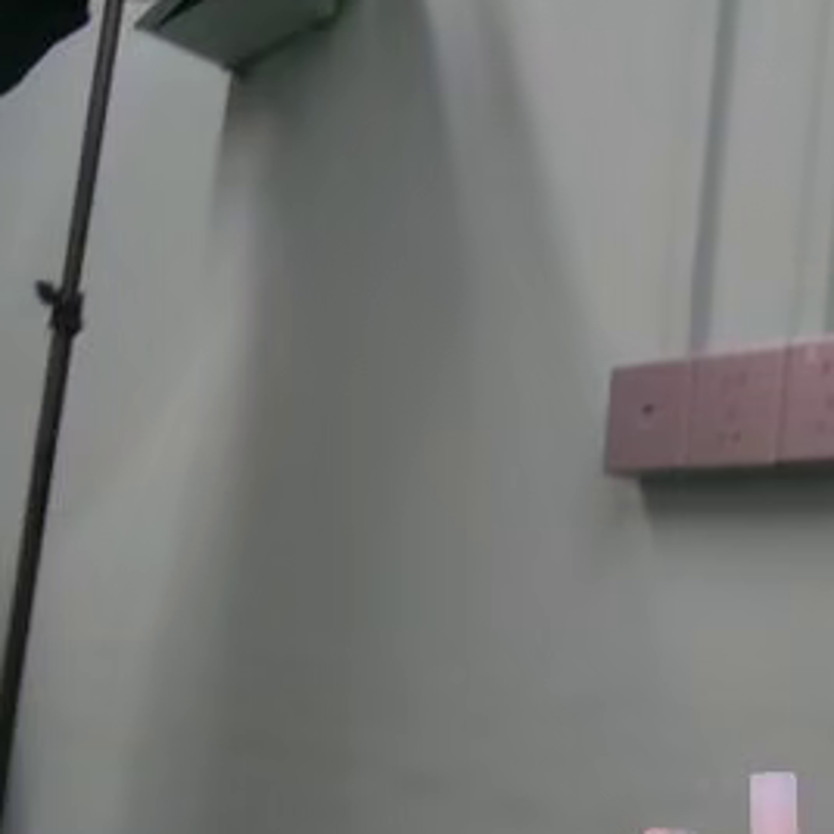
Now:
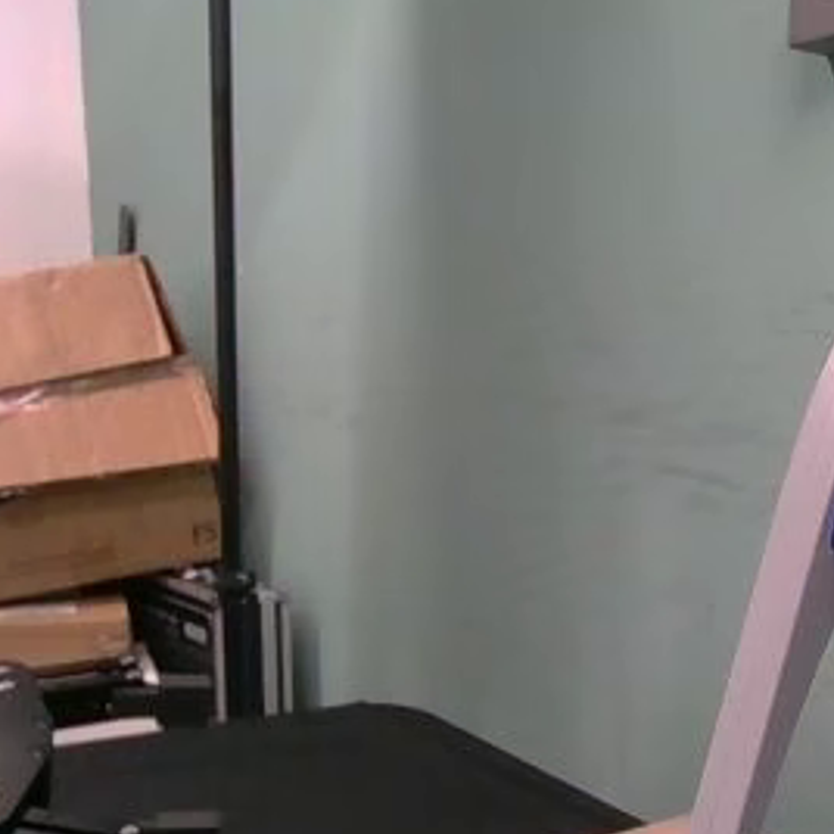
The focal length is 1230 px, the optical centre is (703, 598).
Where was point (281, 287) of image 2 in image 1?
[72, 610]
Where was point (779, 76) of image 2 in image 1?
[593, 493]
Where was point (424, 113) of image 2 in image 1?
[247, 468]
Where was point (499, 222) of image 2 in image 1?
[311, 581]
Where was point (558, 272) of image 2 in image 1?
[366, 636]
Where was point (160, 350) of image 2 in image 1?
out of view
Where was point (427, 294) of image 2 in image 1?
[229, 638]
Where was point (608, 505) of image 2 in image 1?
out of view
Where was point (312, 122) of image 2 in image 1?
[130, 458]
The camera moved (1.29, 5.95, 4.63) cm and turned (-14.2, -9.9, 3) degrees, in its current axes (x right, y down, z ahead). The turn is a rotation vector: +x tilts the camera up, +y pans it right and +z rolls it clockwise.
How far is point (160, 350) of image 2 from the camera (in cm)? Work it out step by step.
Same point in image 1: out of view, so can't triangulate
Estimated depth ≈ 172.8 cm
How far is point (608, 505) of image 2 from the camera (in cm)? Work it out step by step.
Same point in image 1: out of view, so can't triangulate
Estimated depth ≈ 116.0 cm
